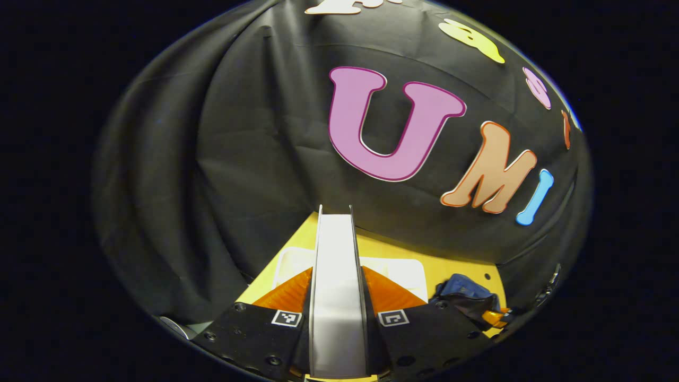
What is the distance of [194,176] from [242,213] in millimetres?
225

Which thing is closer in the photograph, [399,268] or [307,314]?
[307,314]

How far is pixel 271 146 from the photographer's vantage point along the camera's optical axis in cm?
47.8

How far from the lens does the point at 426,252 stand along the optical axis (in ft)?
2.032

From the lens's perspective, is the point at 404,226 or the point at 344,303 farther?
the point at 404,226

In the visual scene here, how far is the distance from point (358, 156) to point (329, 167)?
0.109m

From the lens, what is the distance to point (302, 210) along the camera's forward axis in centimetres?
66.6

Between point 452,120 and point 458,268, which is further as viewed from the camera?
point 458,268

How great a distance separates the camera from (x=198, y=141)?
33.5 centimetres

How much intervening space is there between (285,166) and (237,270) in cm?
49.3

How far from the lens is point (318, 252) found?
13.4 cm

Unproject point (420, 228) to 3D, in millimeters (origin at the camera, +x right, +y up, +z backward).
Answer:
(283, -134, -534)

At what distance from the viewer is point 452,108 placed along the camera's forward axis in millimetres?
223

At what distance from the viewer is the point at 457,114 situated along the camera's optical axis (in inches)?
8.73

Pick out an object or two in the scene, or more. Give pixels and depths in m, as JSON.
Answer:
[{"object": "book", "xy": [338, 297], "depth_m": 0.094}]

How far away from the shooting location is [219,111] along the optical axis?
32.8 centimetres

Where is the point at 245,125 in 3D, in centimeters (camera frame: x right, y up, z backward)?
(-27.0, 22.6, -40.0)

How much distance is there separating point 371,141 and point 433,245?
52.4 centimetres
